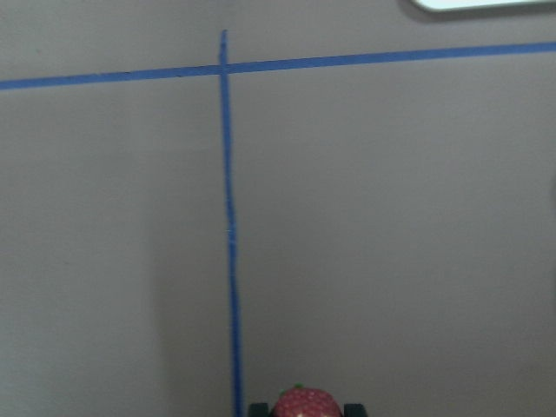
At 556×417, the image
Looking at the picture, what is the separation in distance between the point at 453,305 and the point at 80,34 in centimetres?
48.5

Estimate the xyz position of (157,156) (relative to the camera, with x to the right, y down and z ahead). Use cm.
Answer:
(-12.7, -5.7, 42.6)

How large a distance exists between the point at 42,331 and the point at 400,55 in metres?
0.48

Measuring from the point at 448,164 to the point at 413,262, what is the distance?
108 millimetres

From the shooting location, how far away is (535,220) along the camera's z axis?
0.42 meters

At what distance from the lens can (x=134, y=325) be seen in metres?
0.43

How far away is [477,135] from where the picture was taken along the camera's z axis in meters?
0.42

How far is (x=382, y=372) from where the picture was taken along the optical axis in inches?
16.91

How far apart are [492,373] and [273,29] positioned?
1.407 ft

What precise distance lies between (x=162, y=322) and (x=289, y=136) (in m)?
0.24

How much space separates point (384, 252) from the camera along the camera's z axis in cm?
42.4

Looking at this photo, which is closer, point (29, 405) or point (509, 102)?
point (509, 102)

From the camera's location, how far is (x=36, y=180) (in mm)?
430

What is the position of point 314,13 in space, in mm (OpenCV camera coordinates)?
(37, -203, 415)

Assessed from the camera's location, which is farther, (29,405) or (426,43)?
(29,405)

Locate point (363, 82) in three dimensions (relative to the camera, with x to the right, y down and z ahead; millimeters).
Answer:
(88, -132, 417)

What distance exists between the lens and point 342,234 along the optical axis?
0.42m

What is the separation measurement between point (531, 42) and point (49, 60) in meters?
0.50

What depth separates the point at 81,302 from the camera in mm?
435

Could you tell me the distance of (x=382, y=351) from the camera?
0.43m
